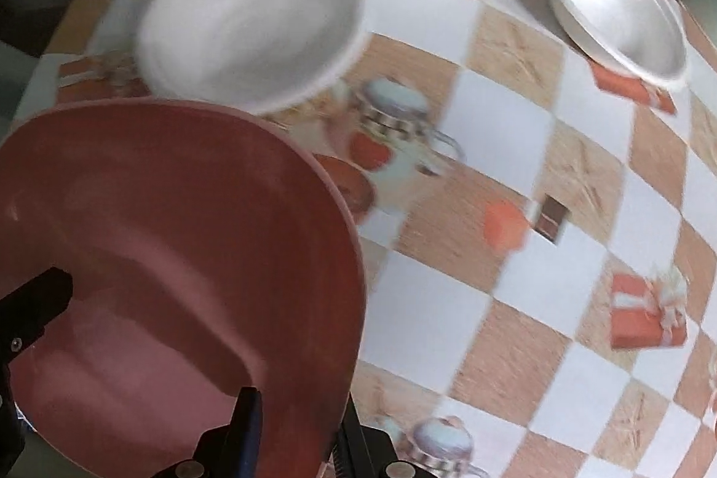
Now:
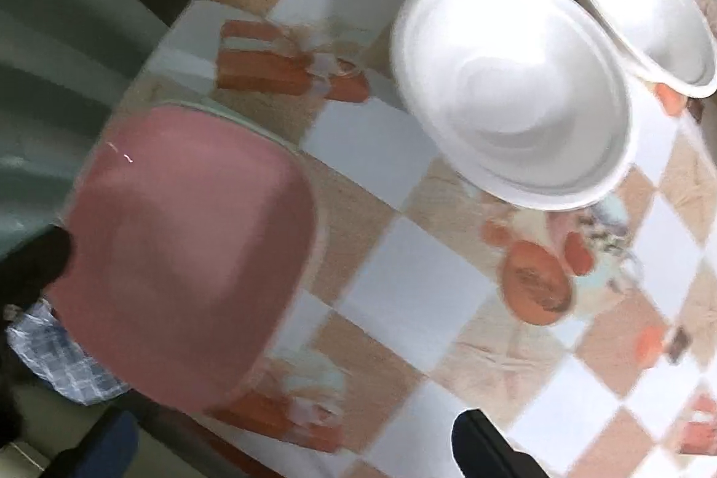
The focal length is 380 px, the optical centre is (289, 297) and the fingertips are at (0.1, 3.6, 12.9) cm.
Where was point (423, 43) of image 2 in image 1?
[165, 29]
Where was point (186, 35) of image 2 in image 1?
[36, 85]
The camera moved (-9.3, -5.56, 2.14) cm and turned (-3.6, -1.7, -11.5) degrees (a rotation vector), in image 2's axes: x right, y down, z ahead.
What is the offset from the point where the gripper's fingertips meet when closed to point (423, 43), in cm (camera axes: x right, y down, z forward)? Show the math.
In image 1: (165, 29)
Lens distortion: too large to triangulate
Depth by eye ≈ 13.2 cm
Right of the camera ≈ 5.9 cm
Down from the camera ≈ -11.2 cm
Offset = (right, down, depth) - fingertips = (5.9, -11.2, 13.2) - (0.1, 3.6, 12.9) = (5.8, -14.8, 0.3) cm
Would the fingertips close on that exact spot? no
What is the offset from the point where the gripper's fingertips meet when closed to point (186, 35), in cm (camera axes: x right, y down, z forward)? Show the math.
In image 1: (36, 85)
Lens distortion: too large to triangulate
Depth by eye ≈ 19.2 cm
Right of the camera ≈ -6.5 cm
Down from the camera ≈ -16.6 cm
Offset = (right, down, depth) - fingertips = (-6.5, -16.6, 19.2) - (0.1, 3.6, 12.9) = (-6.6, -20.2, 6.3) cm
Would the fingertips close on that exact spot? no
